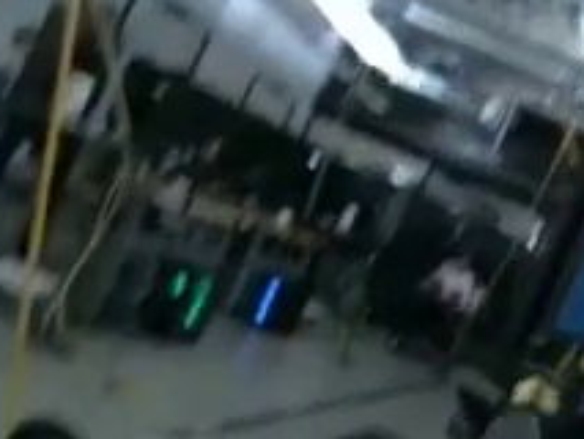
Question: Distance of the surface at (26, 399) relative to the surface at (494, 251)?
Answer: 10.1ft

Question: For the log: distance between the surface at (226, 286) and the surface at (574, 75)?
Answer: 8.4ft

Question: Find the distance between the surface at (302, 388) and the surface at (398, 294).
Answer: 3.7ft

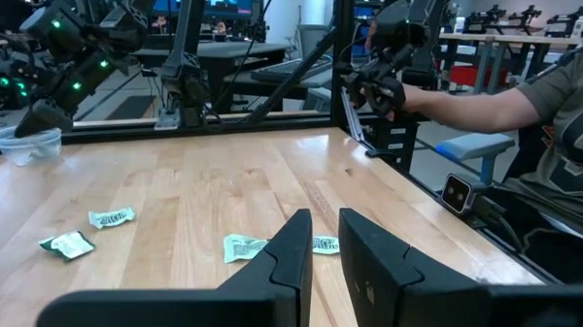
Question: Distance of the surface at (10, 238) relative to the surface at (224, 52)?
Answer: 3.3ft

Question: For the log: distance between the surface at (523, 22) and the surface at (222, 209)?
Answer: 12.8ft

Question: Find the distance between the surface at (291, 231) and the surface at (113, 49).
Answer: 2.0ft

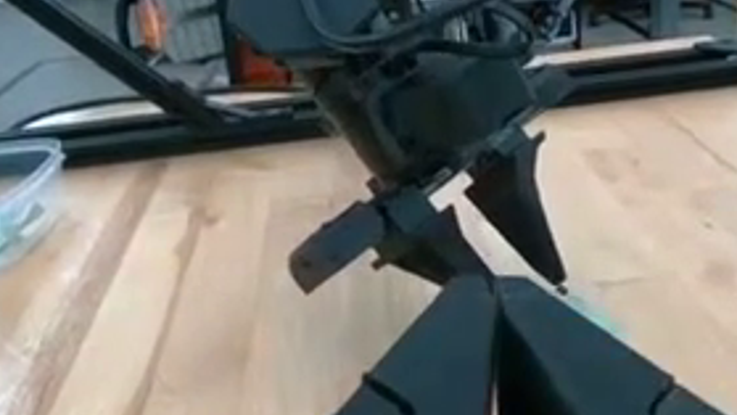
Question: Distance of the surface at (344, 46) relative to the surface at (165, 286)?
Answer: 0.8ft

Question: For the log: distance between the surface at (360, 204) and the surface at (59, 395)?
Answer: 0.6ft

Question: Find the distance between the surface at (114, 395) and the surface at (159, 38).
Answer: 7.7ft

